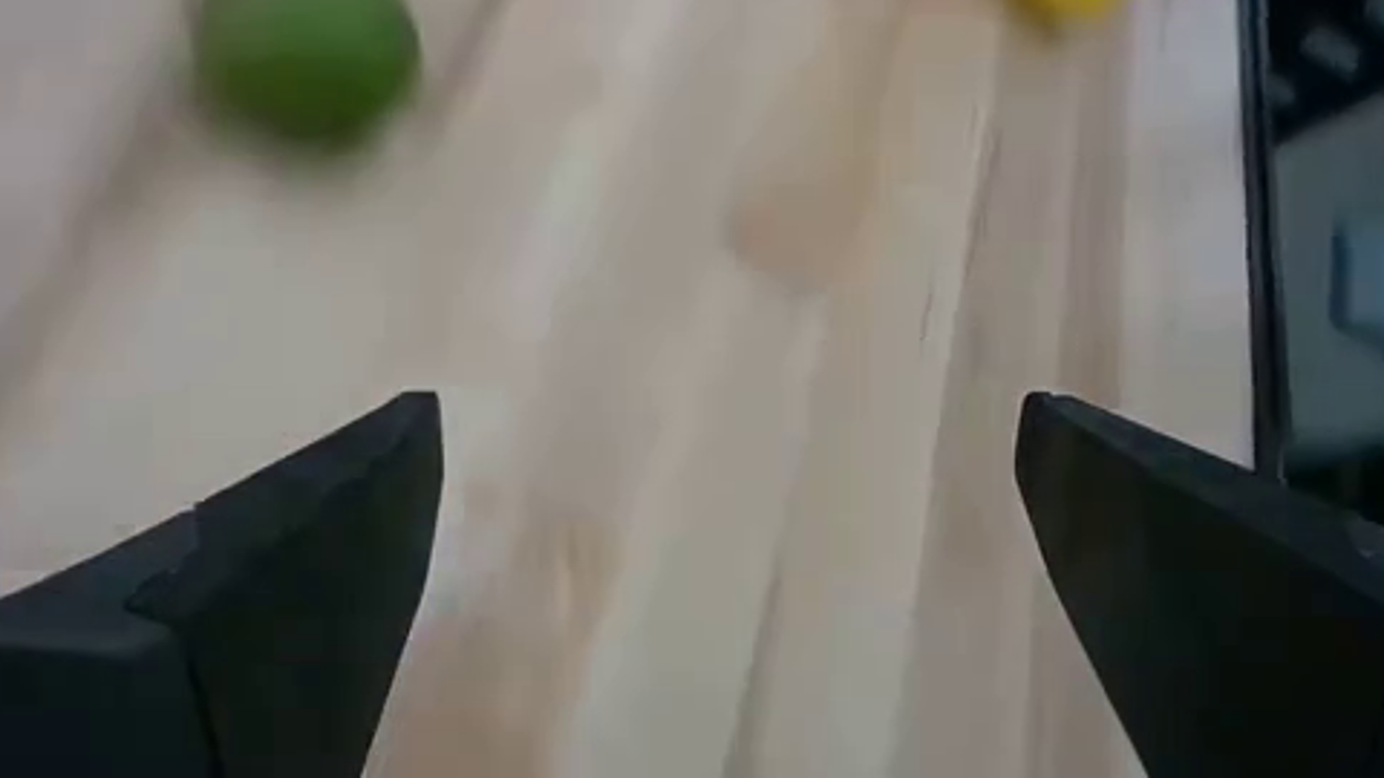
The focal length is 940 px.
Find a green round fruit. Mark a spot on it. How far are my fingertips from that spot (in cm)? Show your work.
Where the fingertips would meet: at (737, 431), depth ≈ 11.0 cm
Green round fruit: at (307, 33), depth ≈ 21.4 cm
Ahead = object depth - fingertip depth = 21.4 - 11.0 = 10.4 cm
Right of the fingertips ≈ -8.9 cm
Down from the fingertips ≈ -7.3 cm
Distance = sqrt(ahead^2 + right^2 + down^2) = sqrt(10.4^2 + (-8.9)^2 + (-7.3)^2) = 15.5 cm
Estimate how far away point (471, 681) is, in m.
0.213
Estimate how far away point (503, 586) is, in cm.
22.3
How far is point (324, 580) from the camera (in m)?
0.077
